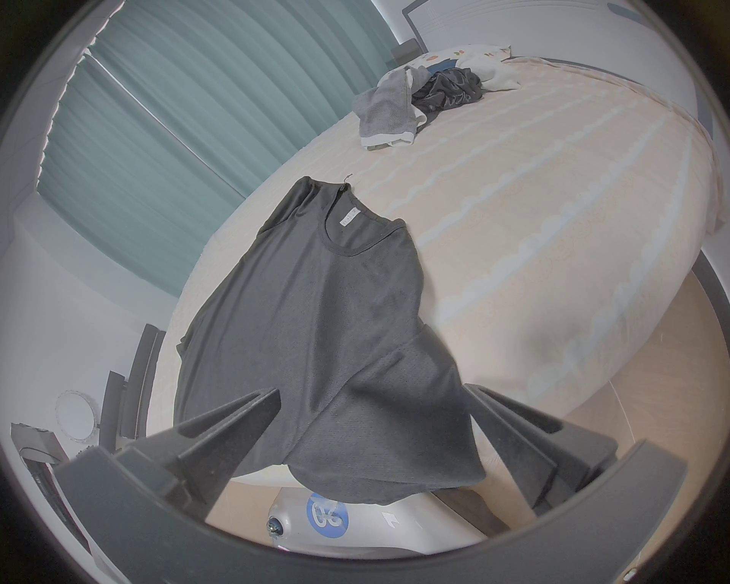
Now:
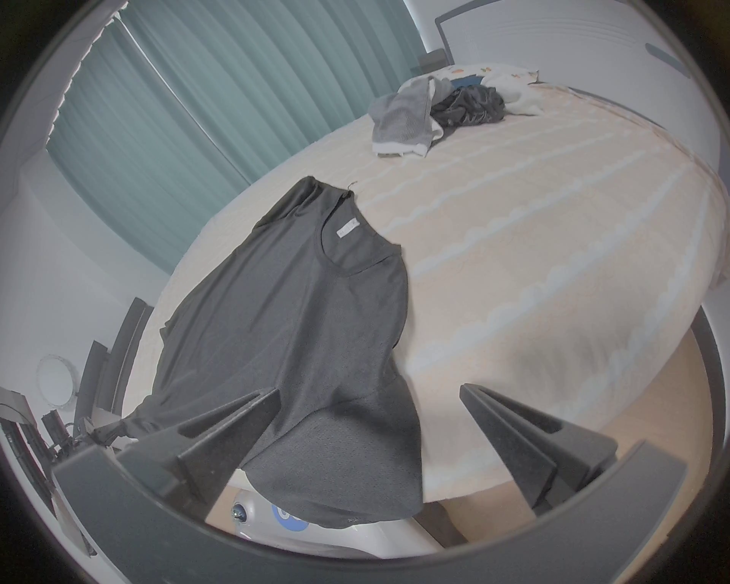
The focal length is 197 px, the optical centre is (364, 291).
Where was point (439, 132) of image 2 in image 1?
[423, 118]
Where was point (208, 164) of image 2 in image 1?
[201, 184]
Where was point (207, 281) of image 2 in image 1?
[218, 292]
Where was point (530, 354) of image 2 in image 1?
[539, 295]
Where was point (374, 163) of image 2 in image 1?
[365, 156]
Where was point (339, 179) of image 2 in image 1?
[334, 176]
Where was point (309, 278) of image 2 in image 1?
[320, 267]
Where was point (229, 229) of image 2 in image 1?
[232, 241]
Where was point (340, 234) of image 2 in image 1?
[343, 223]
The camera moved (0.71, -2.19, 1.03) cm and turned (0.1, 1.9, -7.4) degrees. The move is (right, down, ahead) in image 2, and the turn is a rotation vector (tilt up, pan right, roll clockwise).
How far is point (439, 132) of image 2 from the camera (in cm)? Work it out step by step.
Match in image 1: (423, 118)
Lens distortion: too large to triangulate
Estimated depth ≈ 29.9 cm
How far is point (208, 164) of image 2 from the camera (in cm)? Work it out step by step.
Match in image 1: (201, 184)
Lens distortion: too large to triangulate
Estimated depth ≈ 112.8 cm
